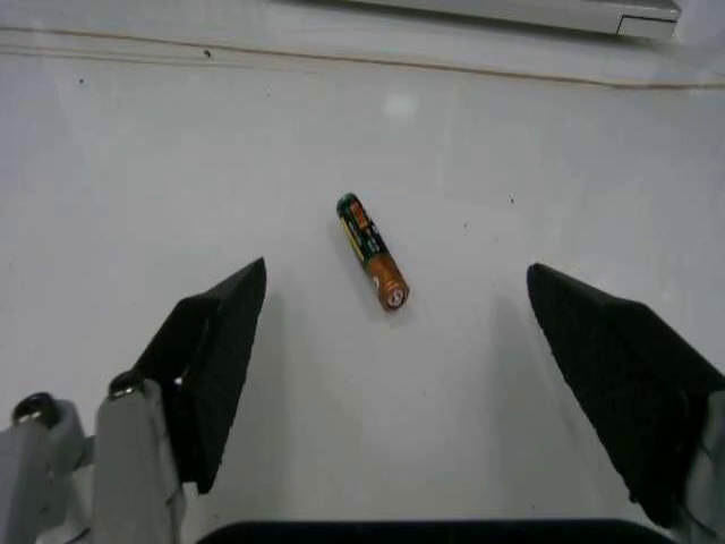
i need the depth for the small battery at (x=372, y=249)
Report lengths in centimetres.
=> 13.0 cm
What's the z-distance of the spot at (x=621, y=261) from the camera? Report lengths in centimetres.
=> 14.1 cm
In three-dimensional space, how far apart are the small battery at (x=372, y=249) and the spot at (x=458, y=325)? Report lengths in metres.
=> 0.035 m
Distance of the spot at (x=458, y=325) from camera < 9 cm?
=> no
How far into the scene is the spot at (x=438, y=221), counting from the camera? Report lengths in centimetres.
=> 15.3 cm
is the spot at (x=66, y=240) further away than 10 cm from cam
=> yes
